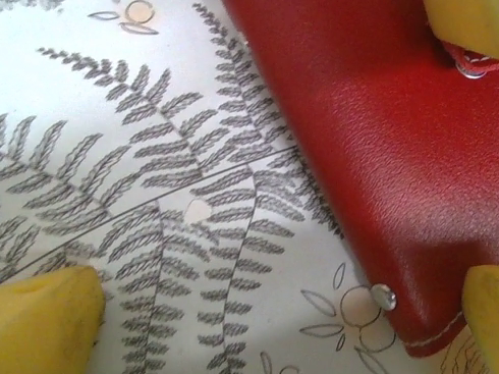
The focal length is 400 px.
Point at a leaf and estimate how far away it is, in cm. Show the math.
Location: (318, 300)
Endpoints: (303, 289), (335, 315)
Size in the image = sqrt((335 - 303)^2 + (315 - 289)^2) = 41 px
Actual size ≈ 1.0 cm
Distance from the camera = focal length * actual size / size in the image = 400 * 1.0 / 41 = 9.8 cm
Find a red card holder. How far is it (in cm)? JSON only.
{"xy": [449, 172], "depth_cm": 9.9}
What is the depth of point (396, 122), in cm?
10.0
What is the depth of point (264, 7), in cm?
10.0
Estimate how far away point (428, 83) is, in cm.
10.1
